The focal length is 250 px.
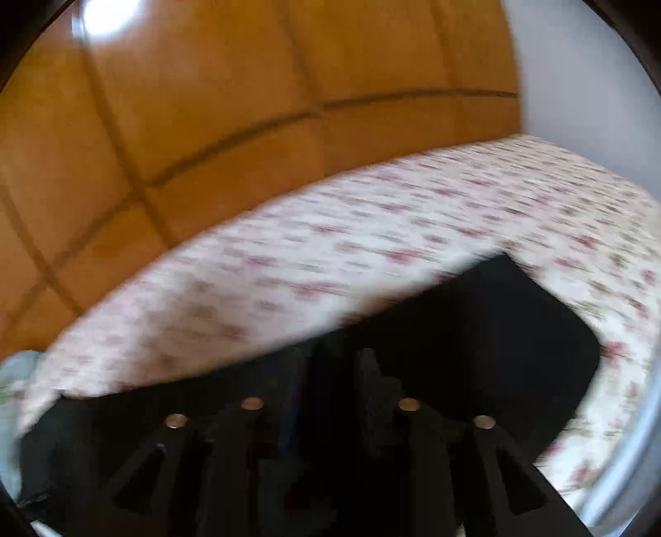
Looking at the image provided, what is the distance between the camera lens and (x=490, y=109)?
1.738 feet

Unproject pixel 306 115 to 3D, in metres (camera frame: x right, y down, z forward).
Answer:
(-0.047, -0.355, 0.436)

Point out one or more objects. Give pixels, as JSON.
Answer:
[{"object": "pants", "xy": [475, 331]}]

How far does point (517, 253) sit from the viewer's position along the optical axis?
9.18 inches

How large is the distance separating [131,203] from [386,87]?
62.0 centimetres

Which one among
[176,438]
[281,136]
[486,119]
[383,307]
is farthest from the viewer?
[486,119]

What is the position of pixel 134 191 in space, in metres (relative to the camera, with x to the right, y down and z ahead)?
(-0.406, -0.201, 0.389)

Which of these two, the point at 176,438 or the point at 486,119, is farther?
the point at 486,119

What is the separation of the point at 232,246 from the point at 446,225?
0.321 metres

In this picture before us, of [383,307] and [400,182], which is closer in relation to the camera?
[383,307]

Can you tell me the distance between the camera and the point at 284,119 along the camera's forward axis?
0.427 metres

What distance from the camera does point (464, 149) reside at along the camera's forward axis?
20.59 inches

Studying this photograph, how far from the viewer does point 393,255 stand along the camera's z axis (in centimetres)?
27.8

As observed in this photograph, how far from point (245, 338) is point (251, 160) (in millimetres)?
386

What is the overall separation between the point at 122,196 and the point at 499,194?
0.727 m

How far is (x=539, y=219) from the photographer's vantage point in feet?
0.876

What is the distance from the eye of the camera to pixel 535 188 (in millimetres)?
336

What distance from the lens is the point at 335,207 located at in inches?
15.47
